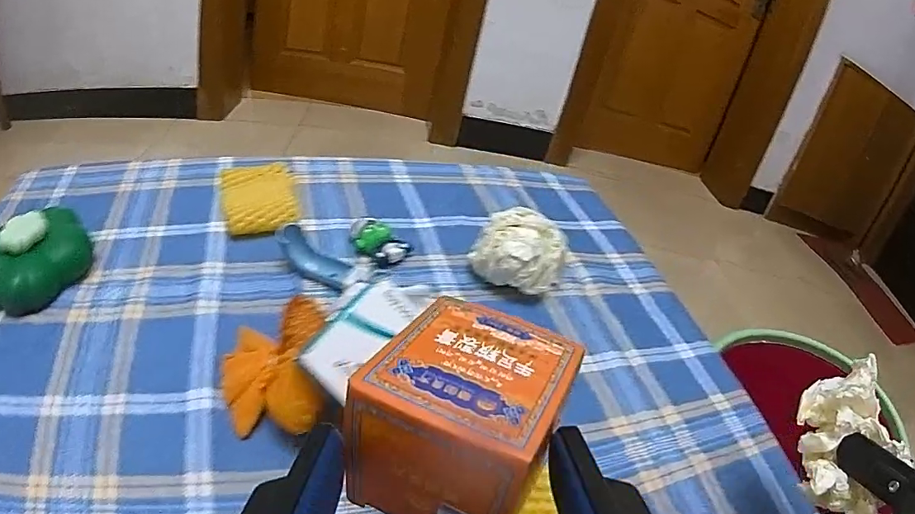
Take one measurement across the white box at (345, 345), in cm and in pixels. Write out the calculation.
Real span ≈ 4.9 cm
Opposite edges: (316, 380), (396, 286)
Span in pixels = √((396 − 316)² + (380 − 286)²) = 123 px
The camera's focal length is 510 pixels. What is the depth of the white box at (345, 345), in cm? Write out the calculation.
Distance = focal length × real span ÷ span in pixels = 510 × 4.9 ÷ 123 = 20.3 cm
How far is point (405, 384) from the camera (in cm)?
11.0
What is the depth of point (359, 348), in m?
0.194
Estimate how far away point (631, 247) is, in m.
0.416
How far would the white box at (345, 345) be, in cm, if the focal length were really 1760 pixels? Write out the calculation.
Distance = focal length × real span ÷ span in pixels = 1760 × 4.9 ÷ 123 = 70.1 cm
